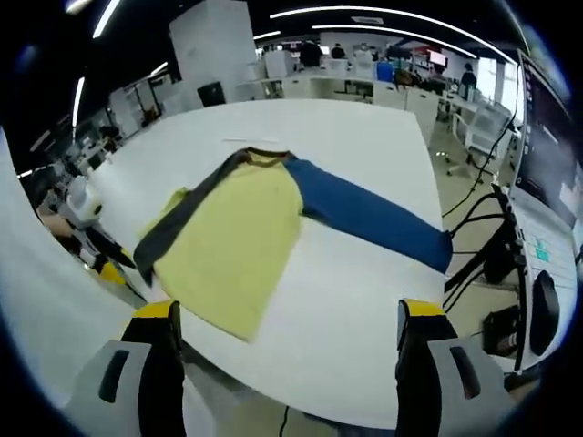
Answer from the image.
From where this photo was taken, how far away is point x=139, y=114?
That's 394 centimeters.
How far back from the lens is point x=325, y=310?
I'd say 24 centimeters.
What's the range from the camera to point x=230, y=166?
Point x=230, y=166 sits about 49 centimeters away.
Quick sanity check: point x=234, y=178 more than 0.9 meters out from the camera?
no
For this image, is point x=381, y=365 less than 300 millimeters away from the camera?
yes
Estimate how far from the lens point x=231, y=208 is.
It's 40 centimeters away.
